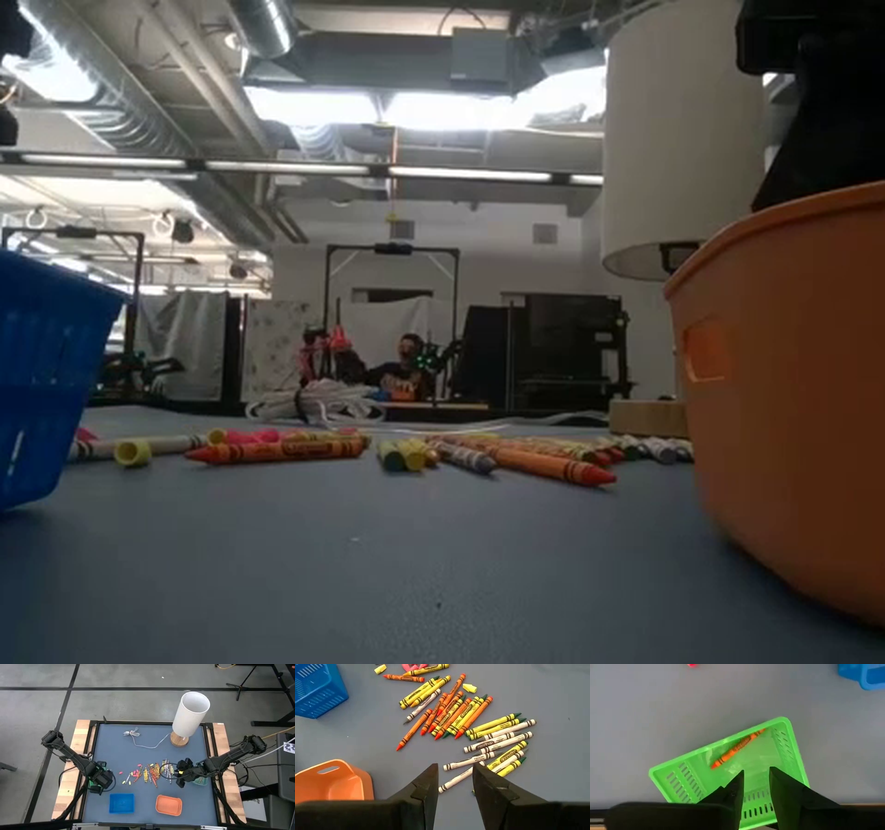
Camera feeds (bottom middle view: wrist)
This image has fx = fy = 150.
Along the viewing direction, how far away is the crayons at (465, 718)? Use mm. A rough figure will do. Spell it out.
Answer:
two hundred forty-three millimetres
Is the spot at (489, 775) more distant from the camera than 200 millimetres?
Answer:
no
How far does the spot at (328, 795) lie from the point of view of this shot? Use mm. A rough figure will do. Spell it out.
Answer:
two hundred fifty-one millimetres
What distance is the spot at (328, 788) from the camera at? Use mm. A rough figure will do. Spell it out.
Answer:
two hundred fifty millimetres
